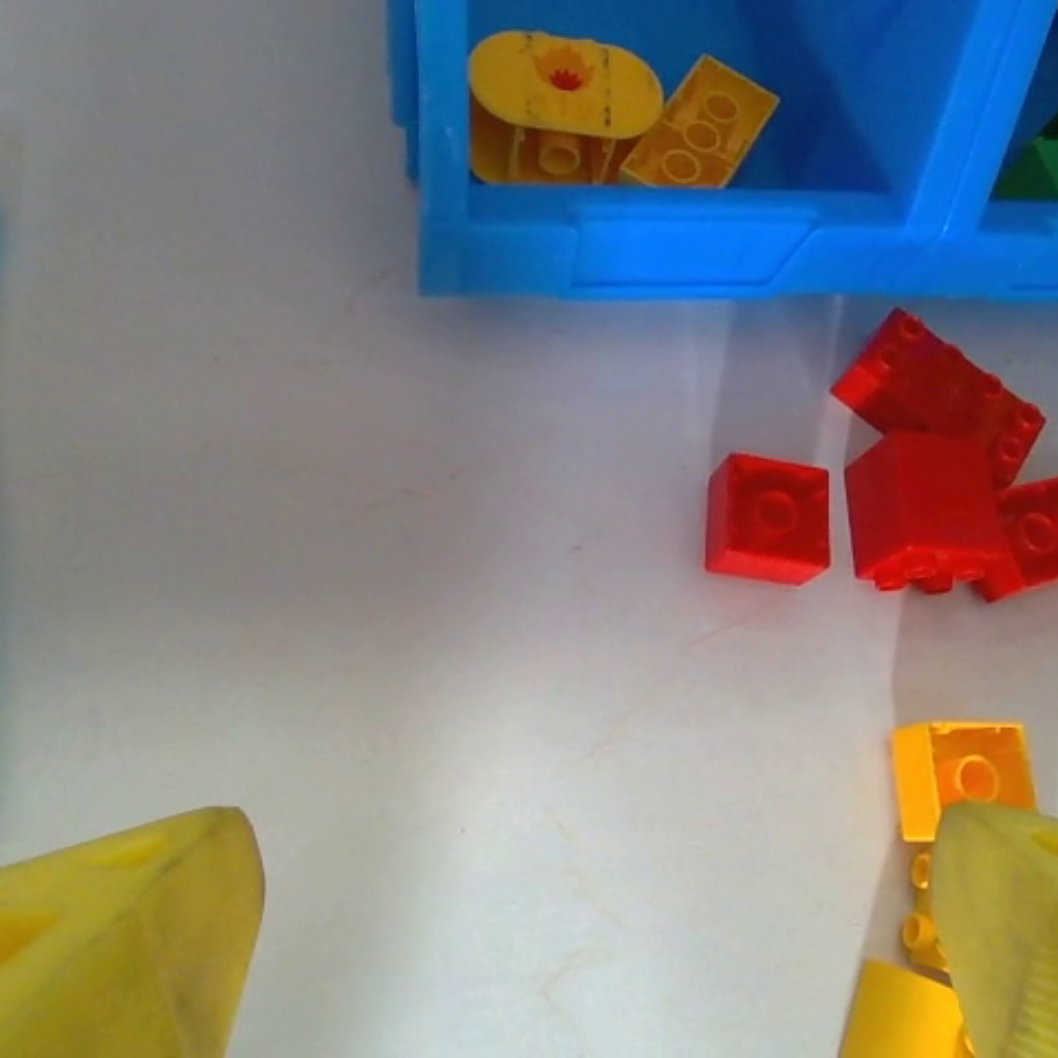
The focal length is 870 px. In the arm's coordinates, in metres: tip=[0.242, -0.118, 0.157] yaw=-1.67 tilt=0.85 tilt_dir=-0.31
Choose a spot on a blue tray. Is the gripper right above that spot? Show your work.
Blue tray: at (860, 192)
Going straight down, the gripper lands at: (467, 865)
Gap right in the picture ≈ 0.101 m
Gap up in the picture ≈ 0.183 m
Picture right, in the arm's axes = (cos(yaw), sin(yaw)) = (cos(-1.67), sin(-1.67)) = (-0.099, -0.995)
Picture up, in the arm's axes = (-sin(yaw), cos(yaw)) = (0.995, -0.099)
Move = gap right × picture right + gap up × picture up = 0.101 × (-0.099, -0.995) + 0.183 × (0.995, -0.099) = (0.172, -0.119) m
Goal = tip + move = (0.242, -0.118) + (0.172, -0.119) = (0.414, -0.237) m
Distance to move = √(0.172² + (-0.119)²) = 0.209 m
Lined up (within 0.02 m)? 0.209 ≥ 0.02, so no
